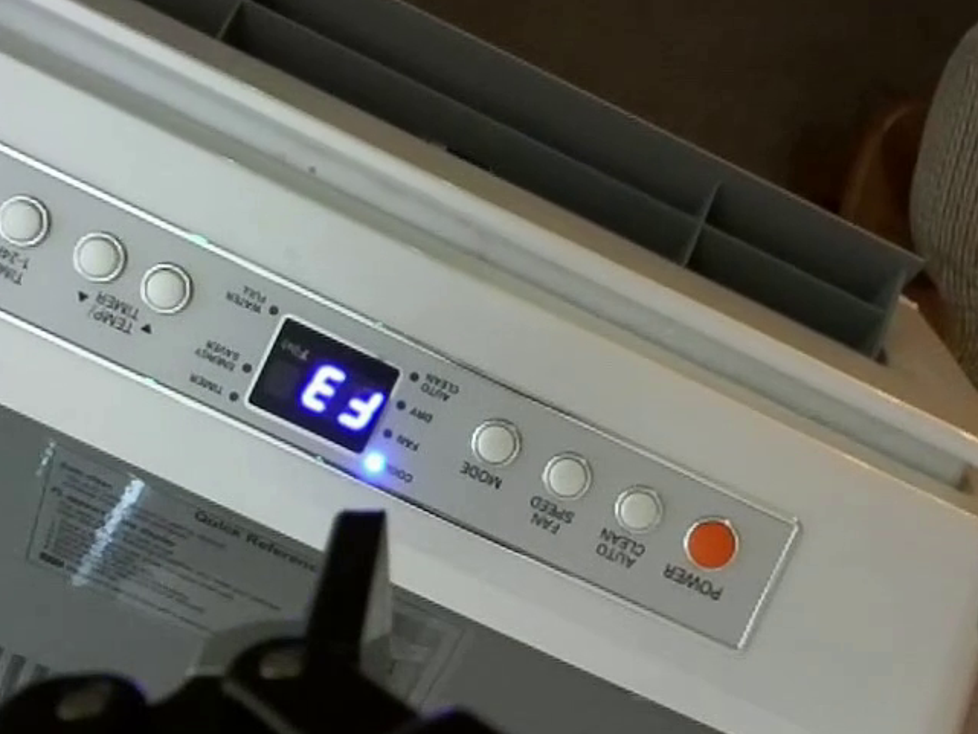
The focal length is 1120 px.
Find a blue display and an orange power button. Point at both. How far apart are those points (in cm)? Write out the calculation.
Blue display: pixel (325, 385), depth ≈ 35.3 cm
Orange power button: pixel (711, 537), depth ≈ 36.1 cm
Difference across the image ≈ 13.3 cm
Depth difference = 36.1 - 35.3 = 0.8 cm
Total distance = √(difference across the image² + depth difference²) = √(13.3² + 0.8²) = 13.3 cm
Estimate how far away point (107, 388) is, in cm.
35.0
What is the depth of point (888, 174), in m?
0.765
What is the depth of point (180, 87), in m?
0.354
